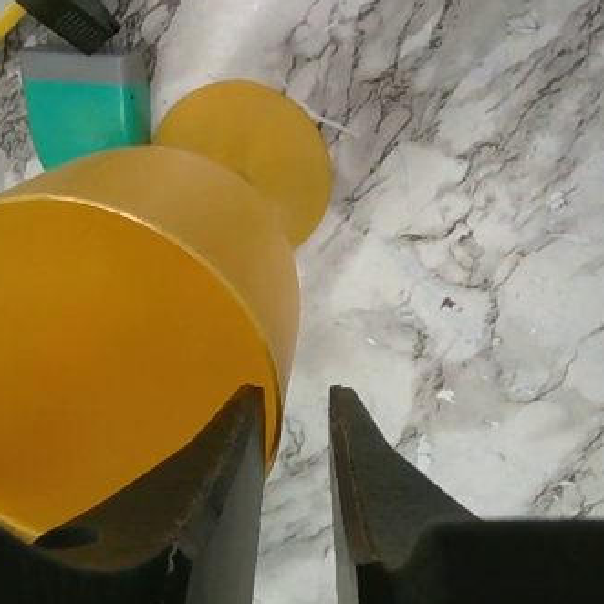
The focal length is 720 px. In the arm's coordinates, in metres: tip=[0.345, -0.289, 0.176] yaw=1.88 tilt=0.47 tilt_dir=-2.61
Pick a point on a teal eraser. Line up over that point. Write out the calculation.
Teal eraser: pixel (88, 103)
Where the gripper would land: (355, 201)
Offset right in the image: about -0.098 m
Offset up in the image: about 0.041 m
Image right, in the arm's axes = (cos(yaw), sin(yaw)) = (cos(1.88), sin(1.88)) = (-0.304, 0.953)
Image up, in the arm's axes = (-sin(yaw), cos(yaw)) = (-0.953, -0.304)
Move = offset right * image right + offset up * image up = -0.098 * (-0.304, 0.953) + 0.041 * (-0.953, -0.304) = (-0.009, -0.106) m
Target = tip + move = (0.345, -0.289) + (-0.009, -0.106) = (0.336, -0.395) m
Length of the move = sqrt((-0.009)^2 + (-0.106)^2) = 0.106 m
Lined up to begin with (within 0.02 m)? 0.106 >= 0.02, so no
